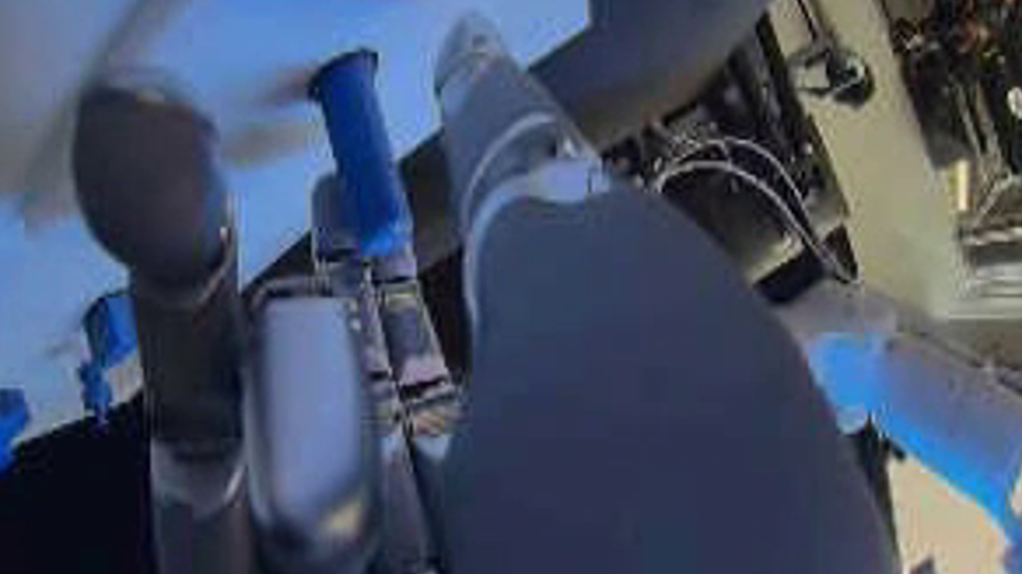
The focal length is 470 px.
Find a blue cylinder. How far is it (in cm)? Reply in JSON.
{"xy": [379, 211], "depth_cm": 11.1}
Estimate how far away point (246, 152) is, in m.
0.13
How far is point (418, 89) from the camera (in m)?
0.17
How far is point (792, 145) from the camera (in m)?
0.54
